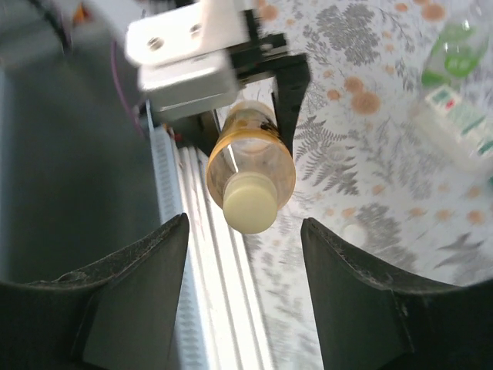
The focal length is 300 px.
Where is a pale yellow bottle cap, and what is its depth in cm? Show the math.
Location: (250, 193)
Edge pixels: (250, 172), (250, 233)
Span in pixels = 233 - 172 = 61 px
Real span ≈ 3.5 cm
Distance = focal length * real span / span in pixels = 300 * 3.5 / 61 = 17.2 cm
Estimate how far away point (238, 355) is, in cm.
43.2
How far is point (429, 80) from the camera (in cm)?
46.6
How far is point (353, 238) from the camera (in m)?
0.452
